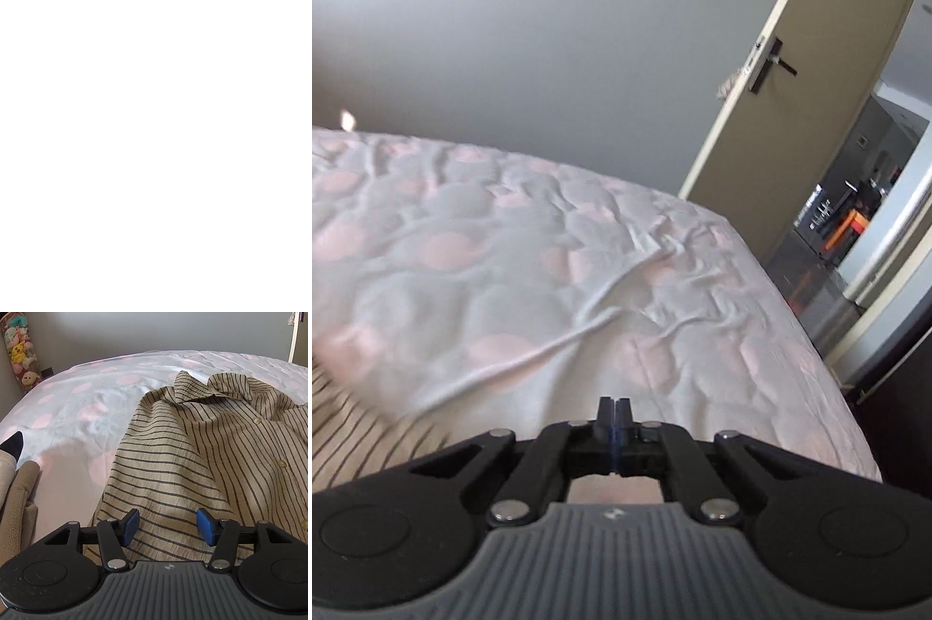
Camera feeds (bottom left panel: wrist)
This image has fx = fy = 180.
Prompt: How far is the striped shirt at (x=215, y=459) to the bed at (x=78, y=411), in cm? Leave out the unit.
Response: 32.0

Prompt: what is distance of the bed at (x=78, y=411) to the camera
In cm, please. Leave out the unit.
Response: 37.0

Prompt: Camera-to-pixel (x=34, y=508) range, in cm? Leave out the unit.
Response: 20.4

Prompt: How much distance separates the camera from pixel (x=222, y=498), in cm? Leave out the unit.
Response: 17.5

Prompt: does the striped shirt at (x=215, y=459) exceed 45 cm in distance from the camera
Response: No.

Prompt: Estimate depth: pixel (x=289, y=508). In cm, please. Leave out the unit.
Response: 16.9

